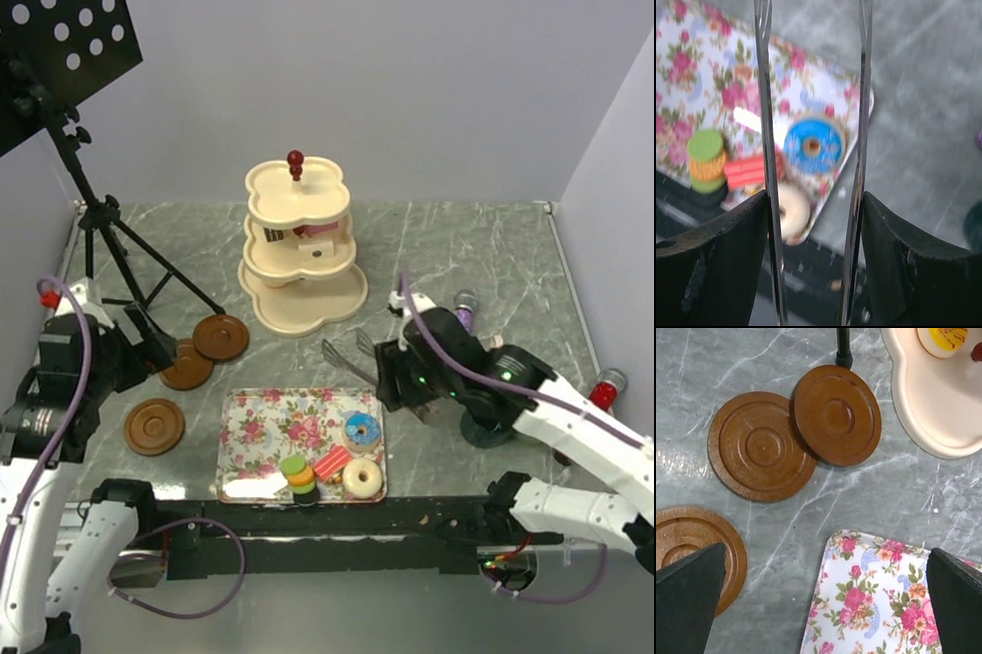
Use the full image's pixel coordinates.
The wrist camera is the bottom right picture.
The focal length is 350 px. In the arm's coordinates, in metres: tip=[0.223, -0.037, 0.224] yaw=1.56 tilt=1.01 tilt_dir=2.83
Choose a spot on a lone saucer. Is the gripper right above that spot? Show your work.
Lone saucer: pixel (671, 545)
Going straight down, the gripper lands at: (742, 541)
Gap right in the picture ≈ -0.063 m
Gap up in the picture ≈ -0.004 m
Picture right, in the arm's axes = (cos(yaw), sin(yaw)) = (cos(1.56), sin(1.56)) = (0.011, 1.000)
Picture up, in the arm's axes = (-sin(yaw), cos(yaw)) = (-1.000, 0.011)
Move = gap right * picture right + gap up * picture up = -0.063 * (0.011, 1.000) + (-0.004) * (-1.000, 0.011) = (0.003, -0.063) m
New position = tip + move = (0.223, -0.037) + (0.003, -0.063) = (0.226, -0.100) m
Distance to move = sqrt(0.003^2 + (-0.063)^2) = 0.063 m
Lined up (within 0.02 m)? 0.063 >= 0.02, so no
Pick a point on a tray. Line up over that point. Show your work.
Tray: pixel (858, 634)
Going straight down, the gripper lands at: (742, 541)
Gap right in the picture ≈ 0.130 m
Gap up in the picture ≈ -0.105 m
Picture right, in the arm's axes = (cos(yaw), sin(yaw)) = (cos(1.56), sin(1.56)) = (0.011, 1.000)
Picture up, in the arm's axes = (-sin(yaw), cos(yaw)) = (-1.000, 0.011)
Move = gap right * picture right + gap up * picture up = 0.130 * (0.011, 1.000) + (-0.105) * (-1.000, 0.011) = (0.106, 0.129) m
New position = tip + move = (0.223, -0.037) + (0.106, 0.129) = (0.329, 0.092) m
Distance to move = sqrt(0.106^2 + 0.129^2) = 0.167 m
Lined up before the move (within 0.02 m)? 0.167 >= 0.02, so no
